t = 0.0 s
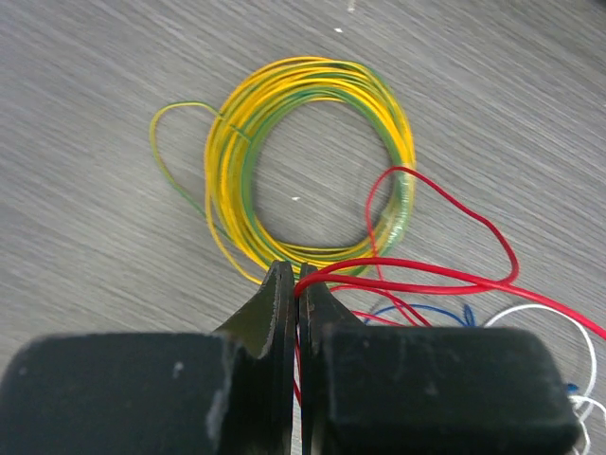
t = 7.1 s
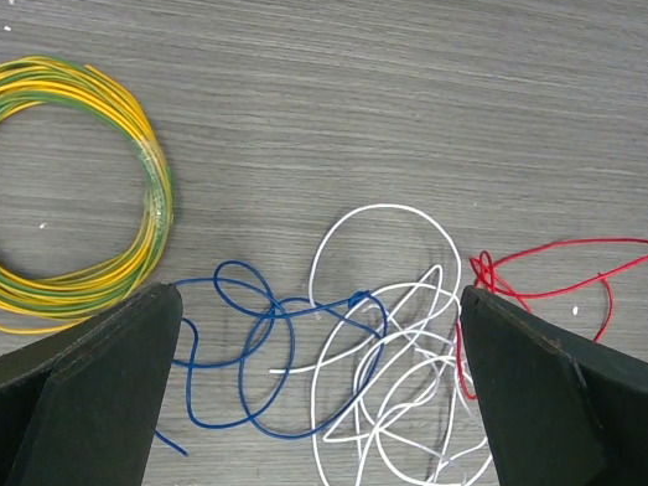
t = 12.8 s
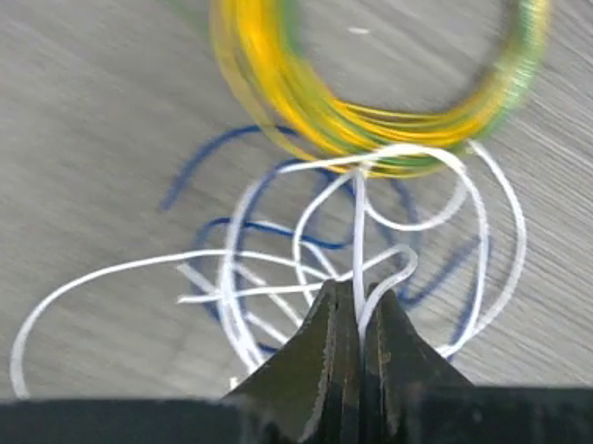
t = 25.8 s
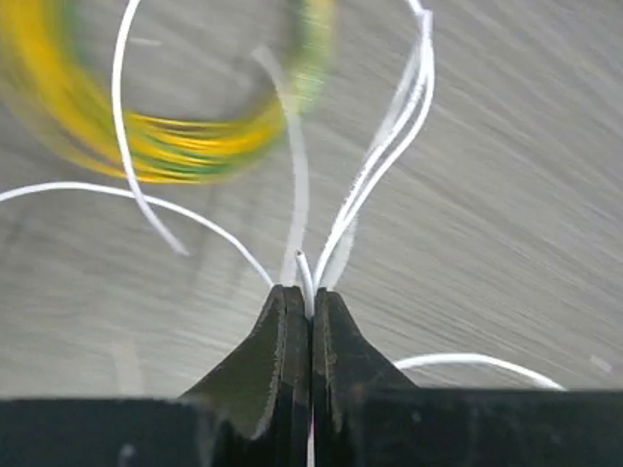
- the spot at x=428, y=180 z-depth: 279 mm
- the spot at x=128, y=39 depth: 213 mm
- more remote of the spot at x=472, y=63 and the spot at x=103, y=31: the spot at x=472, y=63
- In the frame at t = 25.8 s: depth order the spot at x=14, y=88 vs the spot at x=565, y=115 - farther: the spot at x=565, y=115
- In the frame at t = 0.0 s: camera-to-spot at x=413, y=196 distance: 218 mm
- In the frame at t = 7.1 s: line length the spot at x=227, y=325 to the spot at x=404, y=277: 104 mm
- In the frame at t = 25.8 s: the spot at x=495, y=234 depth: 302 mm
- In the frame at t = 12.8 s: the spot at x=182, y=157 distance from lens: 229 mm
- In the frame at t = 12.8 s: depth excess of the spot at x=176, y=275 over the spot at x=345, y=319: 122 mm
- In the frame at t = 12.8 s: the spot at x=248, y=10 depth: 211 mm
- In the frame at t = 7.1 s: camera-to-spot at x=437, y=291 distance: 282 mm
